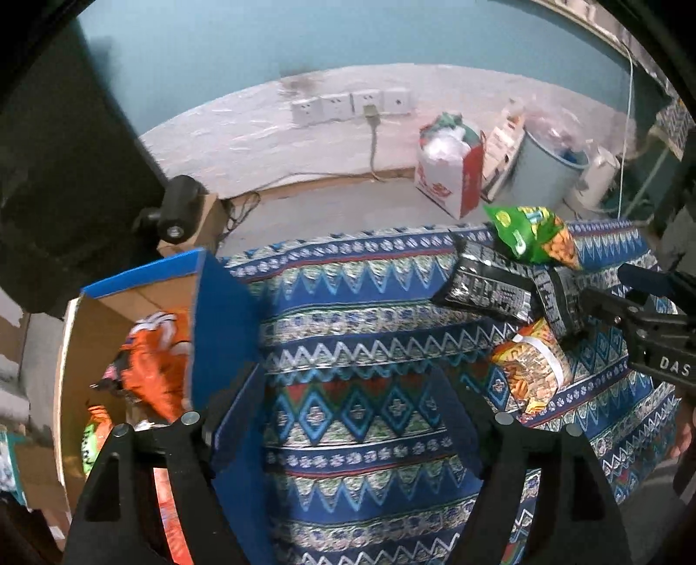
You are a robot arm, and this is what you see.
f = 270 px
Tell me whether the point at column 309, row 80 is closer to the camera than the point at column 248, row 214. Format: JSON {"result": true}
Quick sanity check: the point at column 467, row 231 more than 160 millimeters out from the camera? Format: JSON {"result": true}
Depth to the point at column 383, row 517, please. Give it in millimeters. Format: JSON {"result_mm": 170}
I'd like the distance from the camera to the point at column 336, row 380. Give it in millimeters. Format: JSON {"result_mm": 227}
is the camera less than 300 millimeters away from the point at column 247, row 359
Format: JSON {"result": true}
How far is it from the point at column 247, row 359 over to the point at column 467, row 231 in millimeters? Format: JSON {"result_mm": 268}
